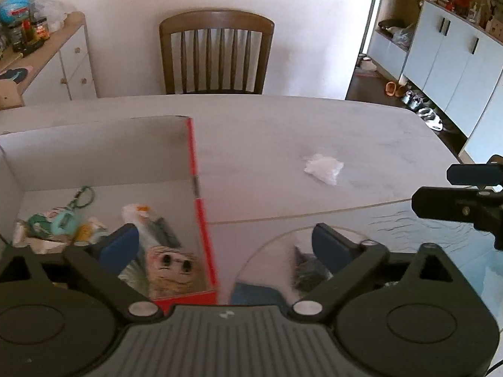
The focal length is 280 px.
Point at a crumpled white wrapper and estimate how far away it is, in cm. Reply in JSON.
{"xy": [323, 168], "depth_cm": 41.1}
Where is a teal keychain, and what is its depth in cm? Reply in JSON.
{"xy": [66, 215], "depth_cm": 27.3}
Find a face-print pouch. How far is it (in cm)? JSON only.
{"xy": [171, 264], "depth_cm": 23.1}
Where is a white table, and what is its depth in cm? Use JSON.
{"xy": [266, 134], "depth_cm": 48.3}
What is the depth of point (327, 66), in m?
1.287
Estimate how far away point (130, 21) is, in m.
1.000
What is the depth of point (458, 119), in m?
1.651
